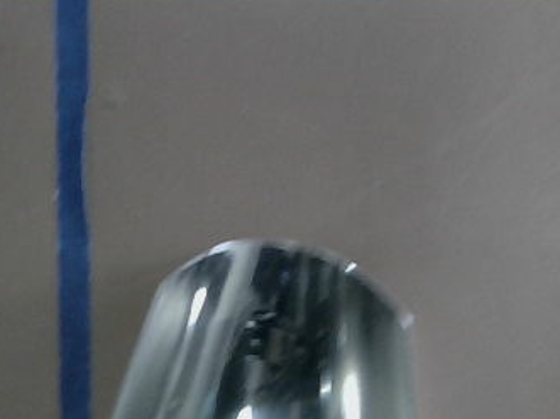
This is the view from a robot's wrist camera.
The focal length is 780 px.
**Could you estimate how far point [389, 298] is from the camera?
A. 11.4 cm
B. 23.8 cm**
B

**Guess how far point [0, 100] is from the lens.
A. 36.0 cm
B. 57.7 cm
C. 14.0 cm
D. 22.5 cm**
D

**Could you tell me how far apart point [288, 17] and point [168, 139] really are?
A. 2.4 cm
B. 1.2 cm
C. 10.2 cm
D. 5.0 cm**
D

**depth of point [78, 166]
A. 4.8 cm
B. 10.5 cm
C. 22.8 cm
D. 49.5 cm**
C

**Estimate depth: point [288, 17].
A. 33.0 cm
B. 15.9 cm
C. 22.9 cm
D. 47.6 cm**
C

**Depth of point [369, 237] from the viewer?
A. 79.8 cm
B. 146.9 cm
C. 23.6 cm
D. 43.4 cm**
C

**What's the depth of point [273, 119] in this frame?
A. 23.1 cm
B. 12.0 cm
C. 44.6 cm**
A

